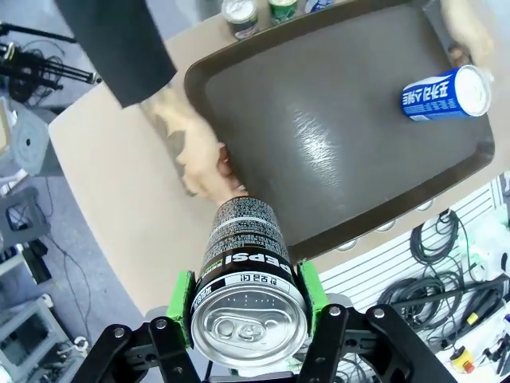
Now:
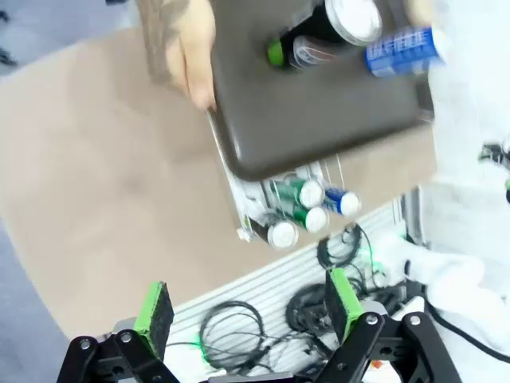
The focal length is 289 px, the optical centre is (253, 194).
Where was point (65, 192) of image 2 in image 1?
[142, 201]
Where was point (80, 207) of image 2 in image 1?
[157, 214]
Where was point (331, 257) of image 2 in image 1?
[425, 249]
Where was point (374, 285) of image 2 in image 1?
[472, 279]
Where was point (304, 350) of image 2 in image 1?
hidden
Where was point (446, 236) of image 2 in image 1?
out of view
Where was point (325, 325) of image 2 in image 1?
[418, 322]
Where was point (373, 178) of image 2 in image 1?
hidden
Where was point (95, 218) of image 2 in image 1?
[170, 222]
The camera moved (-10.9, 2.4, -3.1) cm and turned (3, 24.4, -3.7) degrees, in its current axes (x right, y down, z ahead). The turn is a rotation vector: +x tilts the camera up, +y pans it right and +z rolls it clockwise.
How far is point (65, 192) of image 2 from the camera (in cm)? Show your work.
Match in image 1: (142, 201)
Lens distortion: too large to triangulate
Depth: about 47.9 cm
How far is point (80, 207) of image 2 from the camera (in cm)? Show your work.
Match in image 1: (157, 214)
Lens distortion: too large to triangulate
Depth: about 49.5 cm
